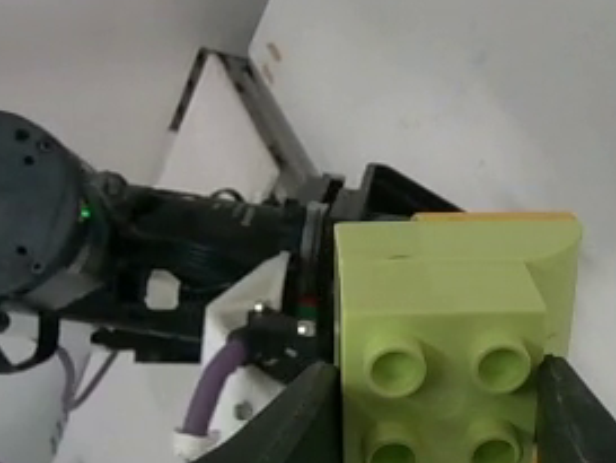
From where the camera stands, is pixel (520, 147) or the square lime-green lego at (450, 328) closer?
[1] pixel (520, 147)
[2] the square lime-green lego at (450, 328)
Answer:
2
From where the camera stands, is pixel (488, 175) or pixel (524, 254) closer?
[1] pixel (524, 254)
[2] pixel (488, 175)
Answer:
1
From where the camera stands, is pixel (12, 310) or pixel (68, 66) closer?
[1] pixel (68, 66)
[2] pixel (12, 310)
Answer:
2
